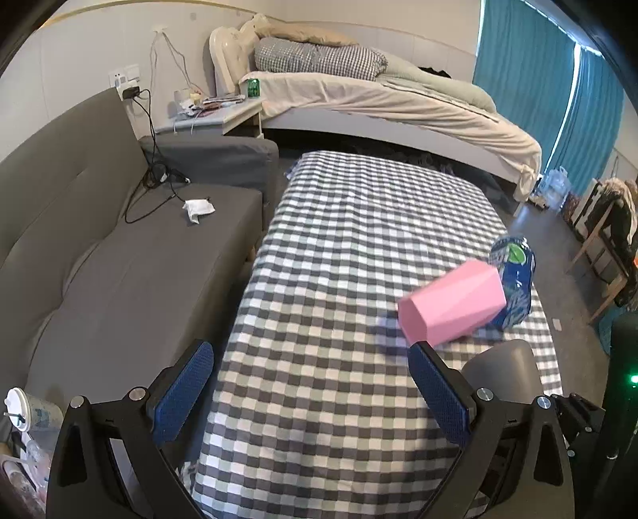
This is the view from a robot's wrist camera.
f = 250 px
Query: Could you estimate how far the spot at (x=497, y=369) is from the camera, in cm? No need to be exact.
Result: about 12 cm
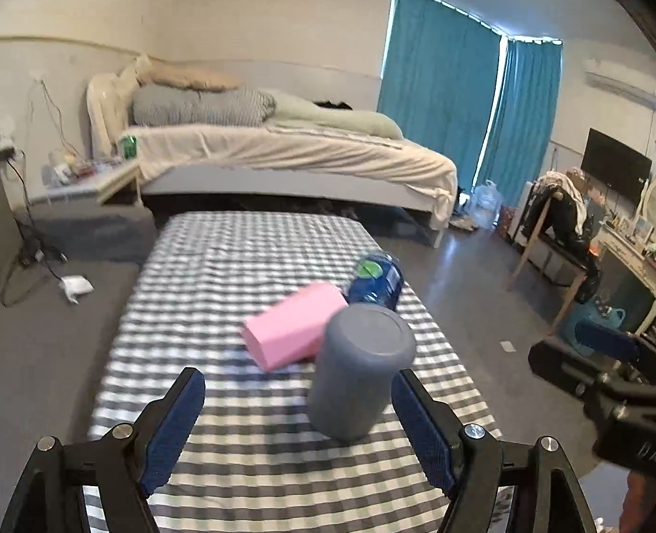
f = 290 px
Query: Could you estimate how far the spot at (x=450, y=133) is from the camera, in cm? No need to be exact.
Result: about 306 cm
